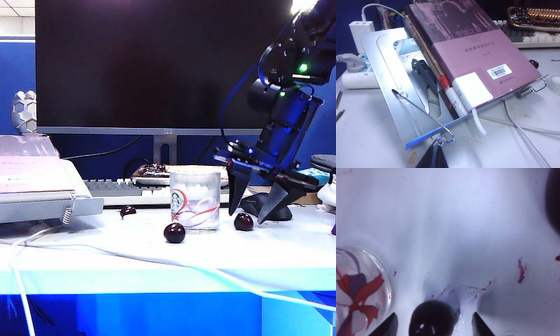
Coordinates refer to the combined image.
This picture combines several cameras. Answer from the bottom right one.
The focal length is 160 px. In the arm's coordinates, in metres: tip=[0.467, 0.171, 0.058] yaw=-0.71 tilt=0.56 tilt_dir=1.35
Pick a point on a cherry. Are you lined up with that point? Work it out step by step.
Cherry: at (431, 321)
Where the gripper would land: (441, 306)
Gap right in the image: about -0.003 m
Gap up in the image: about -0.007 m
Image right, in the arm's axes = (cos(yaw), sin(yaw)) = (cos(-0.71), sin(-0.71)) = (0.758, -0.652)
Image up, in the arm's axes = (-sin(yaw), cos(yaw)) = (0.652, 0.758)
Move = gap right * image right + gap up * image up = -0.003 * (0.758, -0.652) + (-0.007) * (0.652, 0.758) = (-0.007, -0.003) m
New position = tip + move = (0.467, 0.171) + (-0.007, -0.003) = (0.460, 0.168) m
Distance to move = sqrt((-0.007)^2 + (-0.003)^2) = 0.008 m
Lined up (within 0.02 m)? 0.008 < 0.02, so yes
